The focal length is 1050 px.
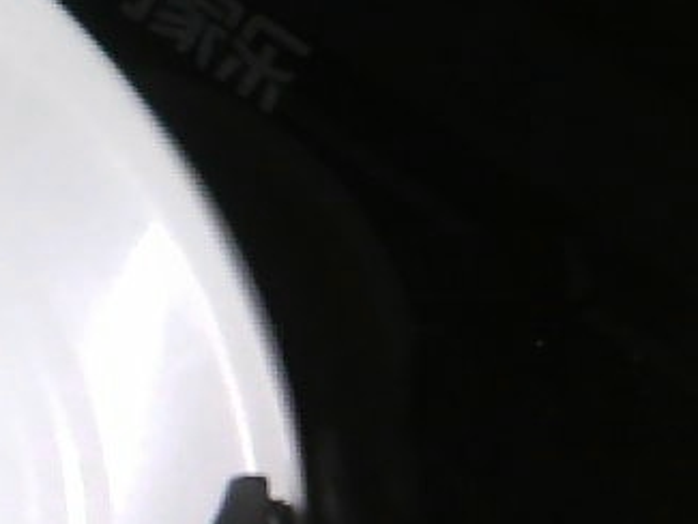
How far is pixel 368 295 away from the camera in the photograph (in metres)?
0.18

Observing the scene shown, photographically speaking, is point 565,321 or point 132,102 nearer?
point 132,102

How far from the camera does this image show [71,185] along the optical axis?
12.8 cm

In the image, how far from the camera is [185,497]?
130 millimetres

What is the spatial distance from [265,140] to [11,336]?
0.07 meters

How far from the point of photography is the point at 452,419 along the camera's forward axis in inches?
7.34

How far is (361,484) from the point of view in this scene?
0.10 meters

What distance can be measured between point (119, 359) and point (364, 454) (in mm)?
37

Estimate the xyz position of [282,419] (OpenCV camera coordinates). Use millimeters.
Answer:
(-8, 18, 119)

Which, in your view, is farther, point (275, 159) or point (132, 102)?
point (275, 159)

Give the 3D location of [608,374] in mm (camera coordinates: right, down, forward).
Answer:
(45, 19, 186)

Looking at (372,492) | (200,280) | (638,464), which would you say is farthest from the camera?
(638,464)

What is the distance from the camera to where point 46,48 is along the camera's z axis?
12.6cm

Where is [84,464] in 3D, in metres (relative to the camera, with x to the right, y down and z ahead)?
(-0.036, 0.027, 0.141)

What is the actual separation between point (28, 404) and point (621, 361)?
0.331 feet

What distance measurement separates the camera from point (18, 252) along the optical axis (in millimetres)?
135

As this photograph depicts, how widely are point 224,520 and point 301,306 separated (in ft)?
0.21

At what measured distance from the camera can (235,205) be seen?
176mm

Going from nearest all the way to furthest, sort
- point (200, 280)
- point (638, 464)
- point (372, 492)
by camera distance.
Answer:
1. point (372, 492)
2. point (200, 280)
3. point (638, 464)

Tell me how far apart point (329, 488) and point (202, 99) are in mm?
106

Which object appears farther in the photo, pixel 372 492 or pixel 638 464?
pixel 638 464

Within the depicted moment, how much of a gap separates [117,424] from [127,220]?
0.094 ft

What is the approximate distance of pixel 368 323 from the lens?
0.18 metres
